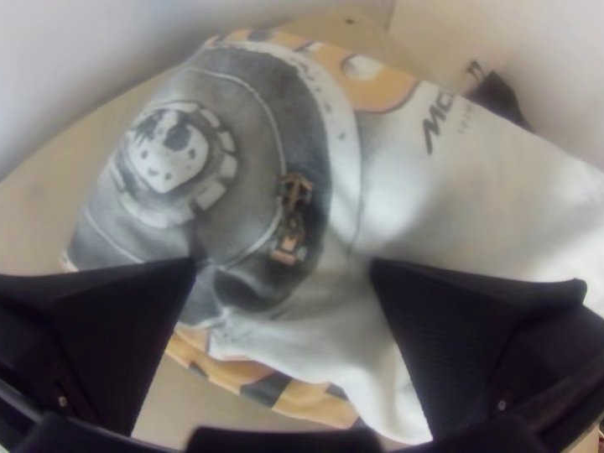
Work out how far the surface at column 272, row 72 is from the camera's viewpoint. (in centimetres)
10.1 centimetres.
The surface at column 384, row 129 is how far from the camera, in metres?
0.095 metres.
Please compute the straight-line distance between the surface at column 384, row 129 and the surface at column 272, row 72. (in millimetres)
49 millimetres.
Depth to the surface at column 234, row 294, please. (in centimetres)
9.3 centimetres.
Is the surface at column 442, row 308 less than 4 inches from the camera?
Yep.
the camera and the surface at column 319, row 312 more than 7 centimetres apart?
Yep.
